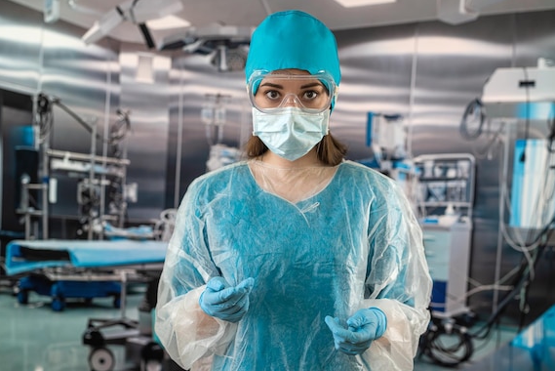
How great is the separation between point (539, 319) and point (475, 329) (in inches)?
48.5

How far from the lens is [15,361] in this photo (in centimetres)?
320

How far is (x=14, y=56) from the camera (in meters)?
5.69

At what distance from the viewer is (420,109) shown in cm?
563

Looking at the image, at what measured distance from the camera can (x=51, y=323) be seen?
426 centimetres

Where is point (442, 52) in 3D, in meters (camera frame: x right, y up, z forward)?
(1.81, 1.46, 5.52)

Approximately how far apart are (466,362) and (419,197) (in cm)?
206

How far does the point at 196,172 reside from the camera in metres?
7.15

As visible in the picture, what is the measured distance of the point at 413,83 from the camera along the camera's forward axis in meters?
5.71

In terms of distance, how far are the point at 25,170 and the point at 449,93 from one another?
473 centimetres

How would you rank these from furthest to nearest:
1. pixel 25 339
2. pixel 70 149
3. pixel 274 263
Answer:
pixel 70 149 > pixel 25 339 > pixel 274 263

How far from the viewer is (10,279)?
17.8 ft

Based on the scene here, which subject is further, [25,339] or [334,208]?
[25,339]

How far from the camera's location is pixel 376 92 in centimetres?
598

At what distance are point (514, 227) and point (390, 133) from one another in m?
2.02

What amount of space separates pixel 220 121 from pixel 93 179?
68.2 inches

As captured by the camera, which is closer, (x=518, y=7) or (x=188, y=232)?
(x=188, y=232)

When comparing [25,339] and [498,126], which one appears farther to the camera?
[498,126]

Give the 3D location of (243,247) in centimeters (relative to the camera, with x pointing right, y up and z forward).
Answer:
(-7, -13, 108)

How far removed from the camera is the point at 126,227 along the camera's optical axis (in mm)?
7081

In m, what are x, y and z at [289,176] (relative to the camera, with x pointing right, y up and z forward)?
(0.03, 0.02, 1.16)

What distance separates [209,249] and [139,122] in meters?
6.39

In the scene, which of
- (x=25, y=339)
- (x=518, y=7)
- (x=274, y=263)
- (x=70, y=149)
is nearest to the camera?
(x=274, y=263)
